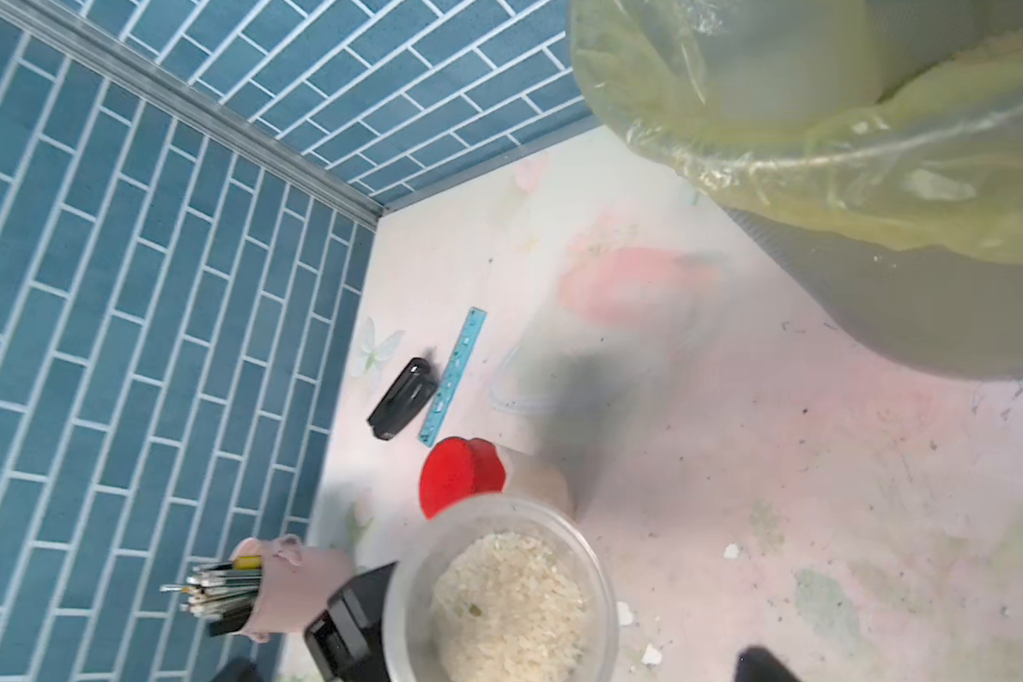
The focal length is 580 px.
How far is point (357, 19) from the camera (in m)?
0.602
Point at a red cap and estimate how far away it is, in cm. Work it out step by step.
Position in the image: (461, 467)
Opposite edges: (420, 485), (497, 454)
Apparent span = √((497 - 420)² + (485 - 454)²) = 83 px
True span ≈ 6.6 cm
Depth = focal length · true span / apparent span = 580 · 6.6 / 83 = 46.1 cm
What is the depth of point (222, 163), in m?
0.800
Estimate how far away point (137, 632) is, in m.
0.689
